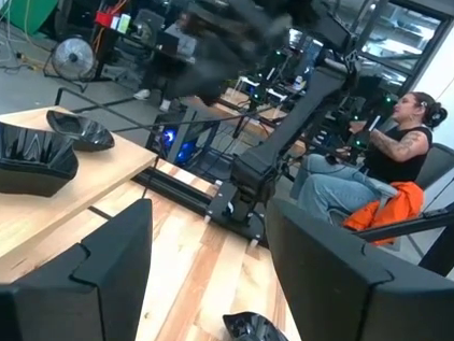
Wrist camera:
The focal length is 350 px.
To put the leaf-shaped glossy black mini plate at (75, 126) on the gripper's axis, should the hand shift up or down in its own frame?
You'd move down.
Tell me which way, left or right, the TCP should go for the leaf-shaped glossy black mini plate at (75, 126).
The leaf-shaped glossy black mini plate at (75, 126)? left.
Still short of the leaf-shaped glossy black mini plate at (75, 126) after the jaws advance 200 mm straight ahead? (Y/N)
Y
